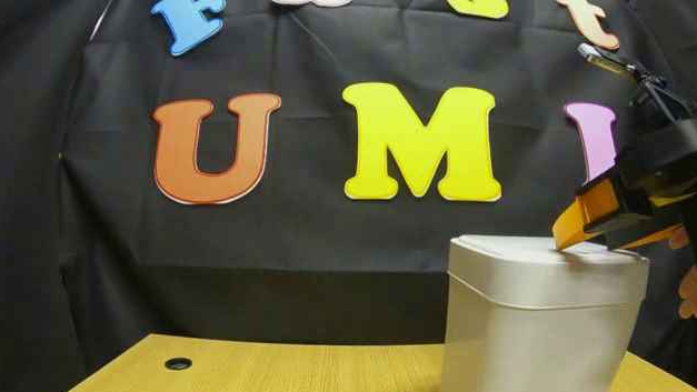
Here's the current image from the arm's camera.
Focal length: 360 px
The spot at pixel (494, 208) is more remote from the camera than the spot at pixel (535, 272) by 45.1 centimeters.
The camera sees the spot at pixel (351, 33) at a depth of 76.4 centimeters.
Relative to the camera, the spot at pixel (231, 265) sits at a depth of 64.9 centimeters.
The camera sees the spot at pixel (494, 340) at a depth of 26.4 centimeters.
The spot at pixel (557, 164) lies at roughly 72.0 centimeters from the camera.
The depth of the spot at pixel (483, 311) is 29.1 centimeters.
